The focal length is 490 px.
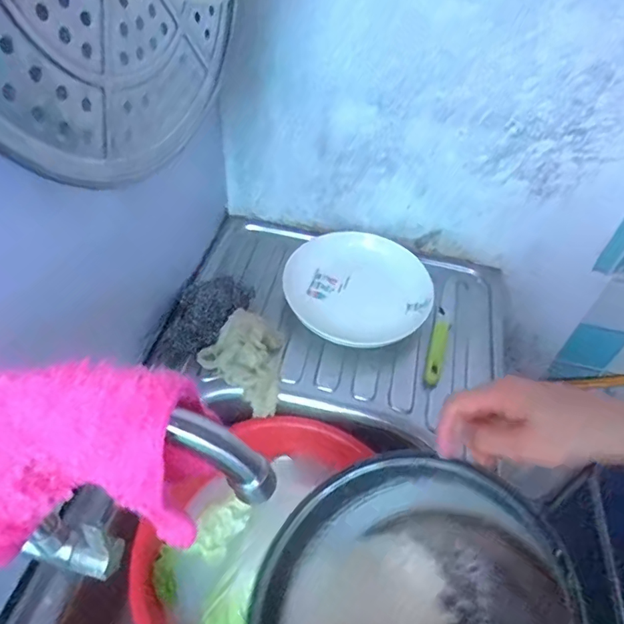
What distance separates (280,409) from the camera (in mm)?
587

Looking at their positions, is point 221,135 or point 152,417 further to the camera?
point 221,135

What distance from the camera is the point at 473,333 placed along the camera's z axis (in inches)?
25.89

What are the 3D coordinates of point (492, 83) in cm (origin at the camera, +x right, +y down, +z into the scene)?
(20.3, -25.9, 55.2)

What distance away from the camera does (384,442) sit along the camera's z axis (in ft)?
1.889

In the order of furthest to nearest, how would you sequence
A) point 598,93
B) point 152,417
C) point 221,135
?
1. point 221,135
2. point 598,93
3. point 152,417

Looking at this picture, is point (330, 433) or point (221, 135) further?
point (221, 135)

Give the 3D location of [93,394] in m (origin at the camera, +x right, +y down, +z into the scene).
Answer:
(-0.090, 0.034, 0.201)

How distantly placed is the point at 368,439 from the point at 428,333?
159 millimetres

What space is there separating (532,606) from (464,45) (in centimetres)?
54.9

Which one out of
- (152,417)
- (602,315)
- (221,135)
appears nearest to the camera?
(152,417)

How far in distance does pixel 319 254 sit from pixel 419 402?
24.8 cm

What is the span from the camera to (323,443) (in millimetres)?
589

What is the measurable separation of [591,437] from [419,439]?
27.6 cm

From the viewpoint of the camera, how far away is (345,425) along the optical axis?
583 mm

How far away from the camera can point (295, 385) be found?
0.590 metres

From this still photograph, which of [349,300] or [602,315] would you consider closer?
[349,300]

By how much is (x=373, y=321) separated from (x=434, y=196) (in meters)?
0.194

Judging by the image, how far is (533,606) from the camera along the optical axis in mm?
394

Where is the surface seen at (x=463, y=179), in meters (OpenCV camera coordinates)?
(0.200, -0.175, 0.646)

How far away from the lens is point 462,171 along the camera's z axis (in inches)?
25.10

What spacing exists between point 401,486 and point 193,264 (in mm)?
493

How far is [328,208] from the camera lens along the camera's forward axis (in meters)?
0.716
